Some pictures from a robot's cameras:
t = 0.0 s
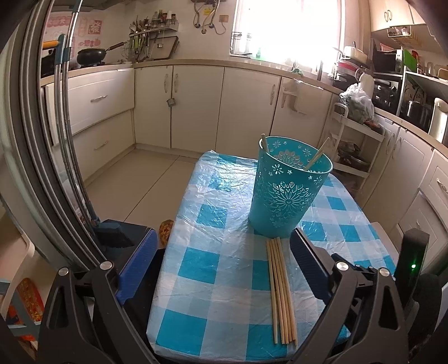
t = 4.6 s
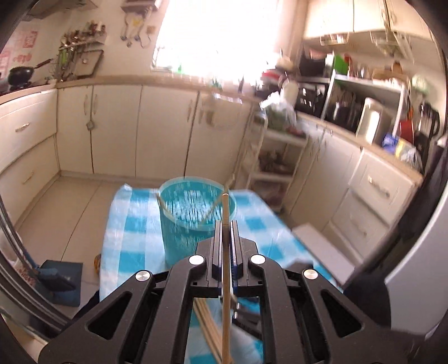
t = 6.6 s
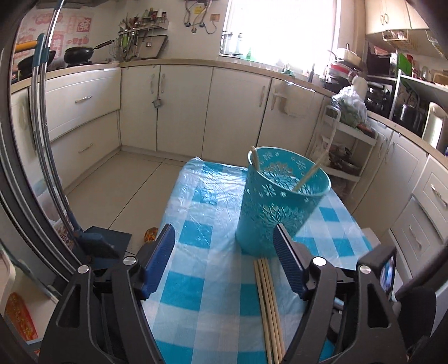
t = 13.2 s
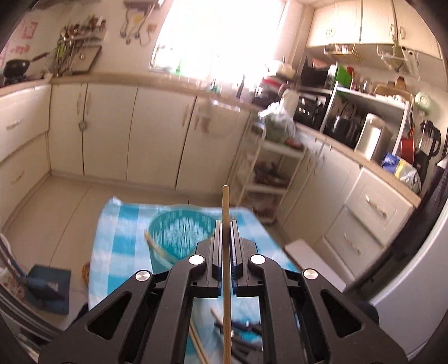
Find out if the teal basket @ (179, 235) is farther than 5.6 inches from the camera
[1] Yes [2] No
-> 1
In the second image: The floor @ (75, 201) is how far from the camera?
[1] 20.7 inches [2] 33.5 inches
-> 2
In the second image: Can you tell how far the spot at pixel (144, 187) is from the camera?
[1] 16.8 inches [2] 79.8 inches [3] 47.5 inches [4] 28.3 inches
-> 3
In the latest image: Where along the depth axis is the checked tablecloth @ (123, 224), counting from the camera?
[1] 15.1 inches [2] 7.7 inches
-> 1
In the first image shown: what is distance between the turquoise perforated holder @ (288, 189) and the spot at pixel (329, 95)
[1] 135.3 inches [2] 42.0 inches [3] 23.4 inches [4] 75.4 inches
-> 2
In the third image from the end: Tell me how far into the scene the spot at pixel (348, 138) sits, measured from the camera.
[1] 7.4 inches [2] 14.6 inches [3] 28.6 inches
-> 3
